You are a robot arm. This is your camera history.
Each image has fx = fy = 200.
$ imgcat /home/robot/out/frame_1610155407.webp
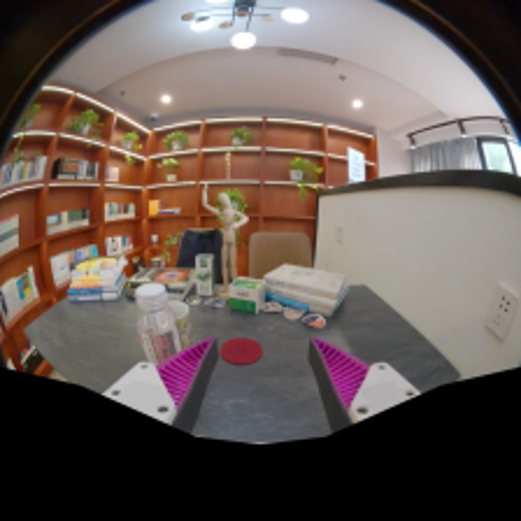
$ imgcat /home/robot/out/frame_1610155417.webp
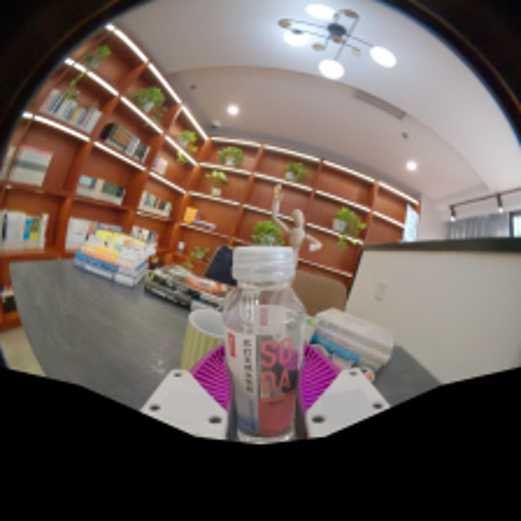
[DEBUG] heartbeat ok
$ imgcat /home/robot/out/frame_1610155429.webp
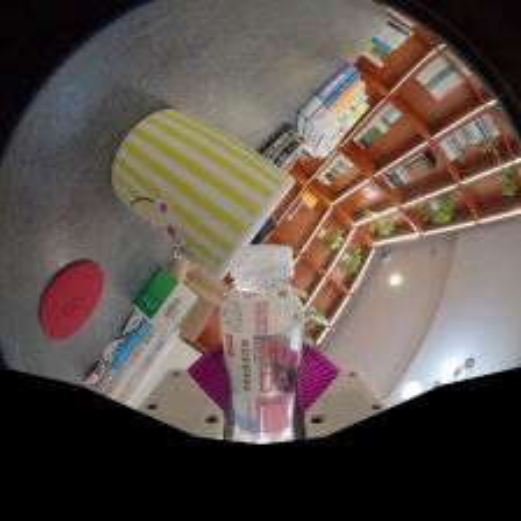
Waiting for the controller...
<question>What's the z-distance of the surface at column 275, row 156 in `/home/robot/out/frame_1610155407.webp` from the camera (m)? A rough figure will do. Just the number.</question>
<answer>2.45</answer>
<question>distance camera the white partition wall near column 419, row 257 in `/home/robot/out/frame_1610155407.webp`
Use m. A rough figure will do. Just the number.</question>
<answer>0.43</answer>
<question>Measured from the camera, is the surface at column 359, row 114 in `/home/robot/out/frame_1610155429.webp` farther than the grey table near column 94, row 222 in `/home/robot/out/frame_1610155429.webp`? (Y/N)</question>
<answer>Y</answer>
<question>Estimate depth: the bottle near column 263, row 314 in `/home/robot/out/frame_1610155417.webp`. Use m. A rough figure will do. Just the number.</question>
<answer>0.09</answer>
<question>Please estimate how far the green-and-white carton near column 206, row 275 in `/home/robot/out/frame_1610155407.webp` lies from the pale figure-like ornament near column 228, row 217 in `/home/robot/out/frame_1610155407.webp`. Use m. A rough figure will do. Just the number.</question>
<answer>0.20</answer>
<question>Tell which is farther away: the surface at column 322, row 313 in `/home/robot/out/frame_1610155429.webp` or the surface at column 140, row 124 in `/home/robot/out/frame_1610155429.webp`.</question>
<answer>surface at column 322, row 313 in `/home/robot/out/frame_1610155429.webp`</answer>
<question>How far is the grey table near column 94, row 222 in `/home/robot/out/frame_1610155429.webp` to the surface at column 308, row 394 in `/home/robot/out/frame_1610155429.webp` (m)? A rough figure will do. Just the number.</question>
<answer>0.16</answer>
